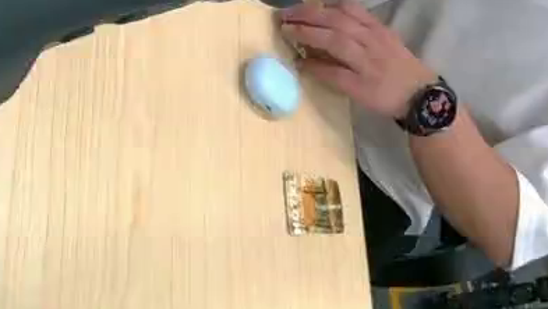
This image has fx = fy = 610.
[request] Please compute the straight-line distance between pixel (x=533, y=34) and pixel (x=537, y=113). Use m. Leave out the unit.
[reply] 0.086
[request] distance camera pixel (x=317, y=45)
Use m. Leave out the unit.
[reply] 0.569
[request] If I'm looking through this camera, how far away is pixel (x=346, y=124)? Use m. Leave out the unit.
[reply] 0.646
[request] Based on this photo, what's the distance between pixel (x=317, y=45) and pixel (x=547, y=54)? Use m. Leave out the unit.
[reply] 0.247
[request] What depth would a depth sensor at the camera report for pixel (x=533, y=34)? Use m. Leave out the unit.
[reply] 0.609
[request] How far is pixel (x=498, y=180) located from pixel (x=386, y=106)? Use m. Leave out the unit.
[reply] 0.130
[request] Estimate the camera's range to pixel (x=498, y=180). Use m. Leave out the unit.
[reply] 0.566
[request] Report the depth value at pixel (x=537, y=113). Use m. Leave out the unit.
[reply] 0.606
